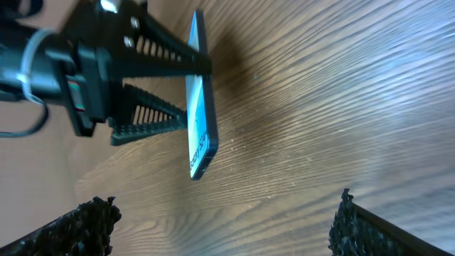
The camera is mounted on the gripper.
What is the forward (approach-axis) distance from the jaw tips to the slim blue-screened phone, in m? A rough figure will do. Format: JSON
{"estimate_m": 0.09}

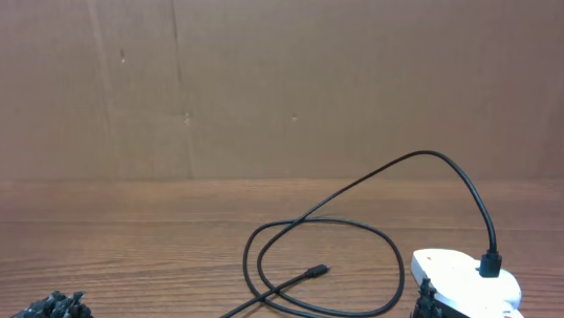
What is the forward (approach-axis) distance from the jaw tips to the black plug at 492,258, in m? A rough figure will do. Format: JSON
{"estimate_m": 0.16}

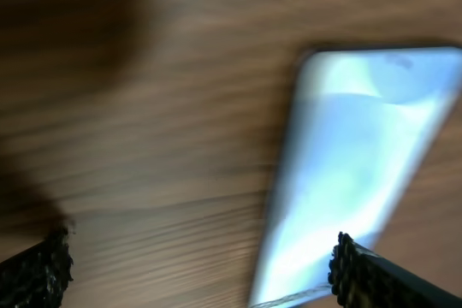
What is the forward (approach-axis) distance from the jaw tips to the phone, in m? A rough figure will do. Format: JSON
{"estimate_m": 0.04}

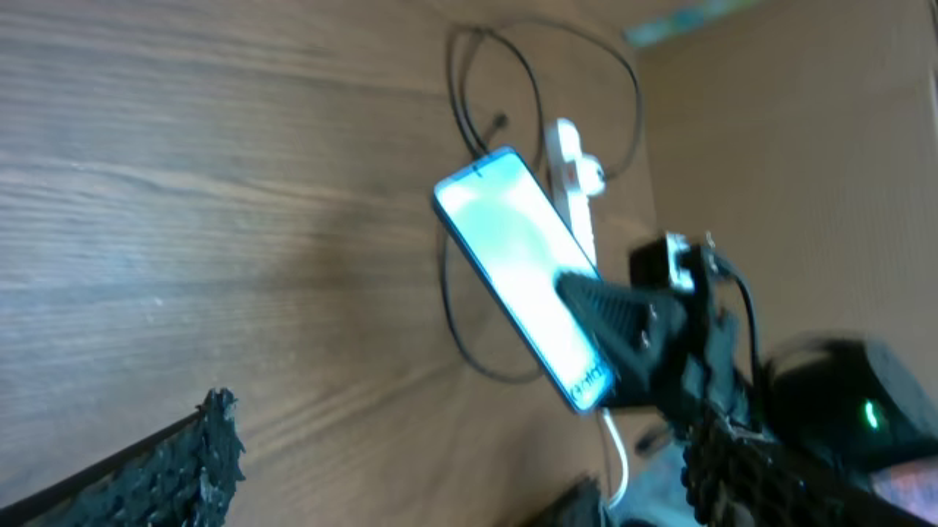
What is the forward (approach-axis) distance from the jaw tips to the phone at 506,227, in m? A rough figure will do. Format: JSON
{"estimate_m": 0.20}

